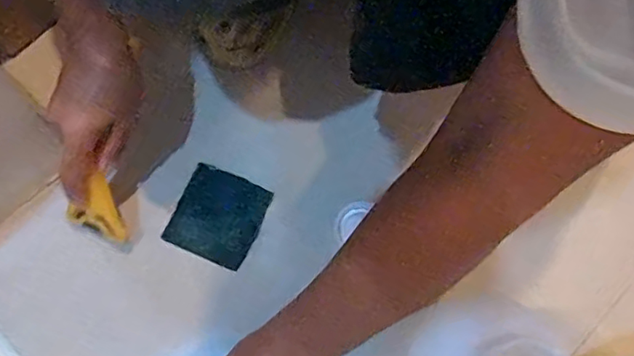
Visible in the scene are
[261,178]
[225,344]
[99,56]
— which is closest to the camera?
[99,56]

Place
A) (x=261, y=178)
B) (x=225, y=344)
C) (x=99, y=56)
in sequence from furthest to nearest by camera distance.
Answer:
1. (x=261, y=178)
2. (x=225, y=344)
3. (x=99, y=56)

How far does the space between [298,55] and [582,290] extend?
1.085ft

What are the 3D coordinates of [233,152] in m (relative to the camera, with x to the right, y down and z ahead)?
(-0.077, -0.024, 0.523)

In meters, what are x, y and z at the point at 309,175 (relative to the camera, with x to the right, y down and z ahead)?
(-0.007, -0.002, 0.521)

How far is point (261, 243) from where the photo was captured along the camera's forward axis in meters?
0.503

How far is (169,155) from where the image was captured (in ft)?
1.716

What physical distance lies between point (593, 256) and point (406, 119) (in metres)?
0.210

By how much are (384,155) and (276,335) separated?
0.649 ft

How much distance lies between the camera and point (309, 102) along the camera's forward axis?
53.2 cm

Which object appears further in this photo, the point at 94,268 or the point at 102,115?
the point at 94,268

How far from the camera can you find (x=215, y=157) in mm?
522

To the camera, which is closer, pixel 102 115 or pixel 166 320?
pixel 102 115

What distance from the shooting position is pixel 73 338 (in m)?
0.476

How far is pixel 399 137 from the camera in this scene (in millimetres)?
518

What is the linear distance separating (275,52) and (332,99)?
0.069m

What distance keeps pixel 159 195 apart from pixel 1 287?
0.153 meters

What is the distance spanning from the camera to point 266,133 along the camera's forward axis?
528 millimetres

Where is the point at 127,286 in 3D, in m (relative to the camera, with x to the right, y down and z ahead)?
(-0.163, 0.093, 0.488)

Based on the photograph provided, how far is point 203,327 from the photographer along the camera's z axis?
0.477 metres

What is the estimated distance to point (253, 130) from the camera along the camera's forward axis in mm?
527

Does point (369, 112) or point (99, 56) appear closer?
point (99, 56)

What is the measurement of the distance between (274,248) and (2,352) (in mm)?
245
